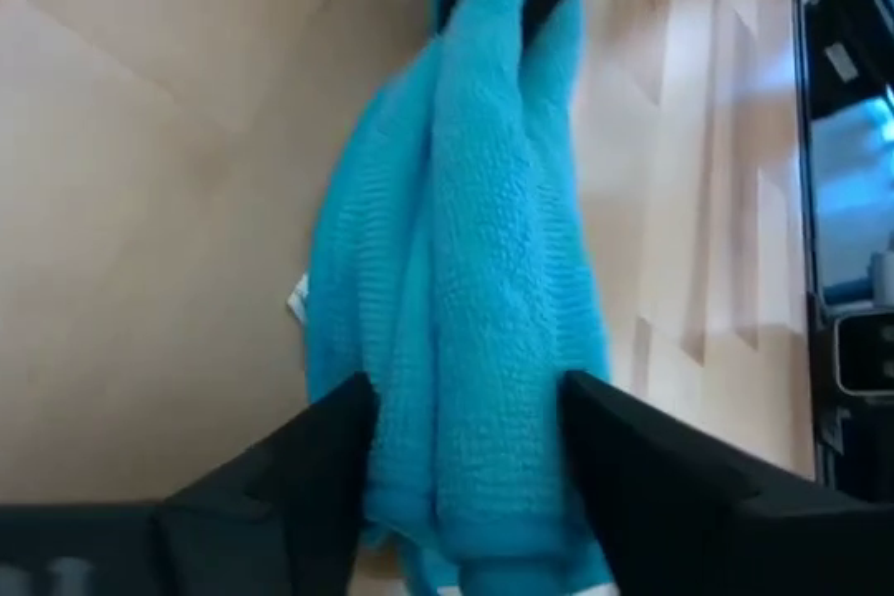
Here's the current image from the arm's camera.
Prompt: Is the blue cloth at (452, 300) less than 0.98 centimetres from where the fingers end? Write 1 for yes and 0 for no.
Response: 0

